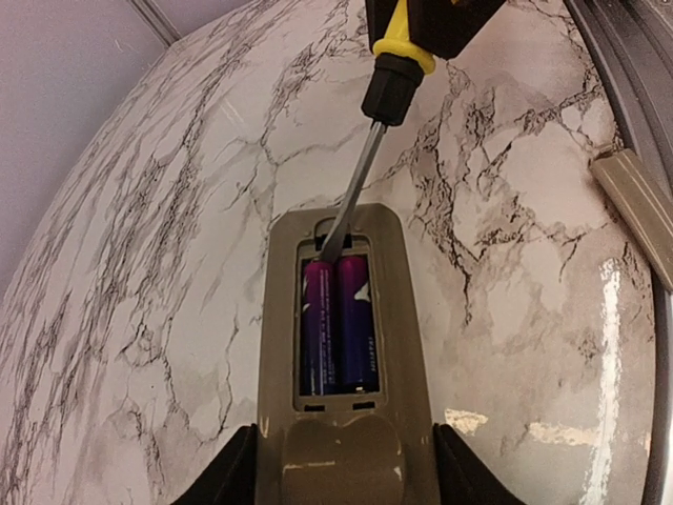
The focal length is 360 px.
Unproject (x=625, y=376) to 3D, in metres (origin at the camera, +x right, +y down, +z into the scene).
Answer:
(0.086, 0.035, 0.081)

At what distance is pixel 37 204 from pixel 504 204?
0.68 metres

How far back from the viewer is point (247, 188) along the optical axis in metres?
0.20

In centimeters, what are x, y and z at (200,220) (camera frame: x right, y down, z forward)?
(-8.7, -2.4, 20.4)

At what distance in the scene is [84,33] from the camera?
1.544 feet

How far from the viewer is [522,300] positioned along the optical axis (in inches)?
4.22

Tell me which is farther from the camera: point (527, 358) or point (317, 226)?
point (317, 226)

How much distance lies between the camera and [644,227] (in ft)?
0.30

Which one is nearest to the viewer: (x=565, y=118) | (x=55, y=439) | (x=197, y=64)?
(x=565, y=118)

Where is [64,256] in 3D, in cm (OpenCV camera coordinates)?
(-29.8, -0.4, 30.1)

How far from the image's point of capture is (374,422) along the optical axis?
0.266ft

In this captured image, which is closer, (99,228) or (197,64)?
(99,228)

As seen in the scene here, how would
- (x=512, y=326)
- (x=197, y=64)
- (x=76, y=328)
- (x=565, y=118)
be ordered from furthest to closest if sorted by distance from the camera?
(x=197, y=64) → (x=76, y=328) → (x=565, y=118) → (x=512, y=326)

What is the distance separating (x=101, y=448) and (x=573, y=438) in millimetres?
225

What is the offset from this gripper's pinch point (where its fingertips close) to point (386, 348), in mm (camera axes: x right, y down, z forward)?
(11, -29, 2)

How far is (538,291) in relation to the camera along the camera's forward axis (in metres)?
0.11

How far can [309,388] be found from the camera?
9.1cm

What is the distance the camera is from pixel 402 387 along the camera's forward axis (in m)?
0.09

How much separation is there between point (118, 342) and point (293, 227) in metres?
0.15

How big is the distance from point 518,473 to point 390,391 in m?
0.05

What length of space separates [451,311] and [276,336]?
0.06 meters

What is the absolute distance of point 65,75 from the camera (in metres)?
0.46

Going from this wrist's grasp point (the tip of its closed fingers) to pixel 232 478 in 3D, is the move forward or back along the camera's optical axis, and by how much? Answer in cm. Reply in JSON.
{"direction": "back", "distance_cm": 2.5}

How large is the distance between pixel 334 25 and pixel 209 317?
0.906ft

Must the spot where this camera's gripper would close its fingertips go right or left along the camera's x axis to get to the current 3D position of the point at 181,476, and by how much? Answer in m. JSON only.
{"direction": "left", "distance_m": 0.072}

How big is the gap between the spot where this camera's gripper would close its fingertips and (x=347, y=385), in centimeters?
2.0

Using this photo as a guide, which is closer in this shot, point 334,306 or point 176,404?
point 334,306
